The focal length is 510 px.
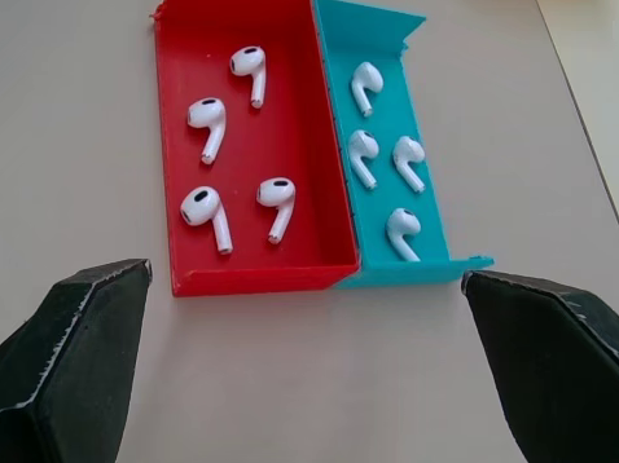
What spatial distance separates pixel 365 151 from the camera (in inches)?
10.74

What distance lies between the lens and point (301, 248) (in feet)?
0.796

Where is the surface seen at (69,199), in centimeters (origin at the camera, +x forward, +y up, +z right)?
(20.9, 1.3, -10.0)

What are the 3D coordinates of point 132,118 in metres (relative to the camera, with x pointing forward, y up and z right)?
(0.234, 0.052, -0.082)

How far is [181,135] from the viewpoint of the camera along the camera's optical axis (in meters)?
0.241

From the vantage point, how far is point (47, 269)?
0.641 ft

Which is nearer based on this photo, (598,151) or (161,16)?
(161,16)

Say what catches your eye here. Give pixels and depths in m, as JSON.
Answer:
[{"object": "tray", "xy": [255, 276], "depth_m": 0.204}]

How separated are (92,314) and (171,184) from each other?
166 mm

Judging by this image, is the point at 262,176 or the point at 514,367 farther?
the point at 262,176

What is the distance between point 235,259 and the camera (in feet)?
0.747

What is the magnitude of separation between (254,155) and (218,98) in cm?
3.2

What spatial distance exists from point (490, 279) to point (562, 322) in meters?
0.021

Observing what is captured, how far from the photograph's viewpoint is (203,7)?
0.840 feet

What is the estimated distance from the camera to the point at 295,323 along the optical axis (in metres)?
0.229

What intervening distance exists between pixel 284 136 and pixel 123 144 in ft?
0.261

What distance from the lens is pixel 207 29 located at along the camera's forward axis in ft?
0.876

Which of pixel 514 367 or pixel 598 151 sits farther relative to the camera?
pixel 598 151
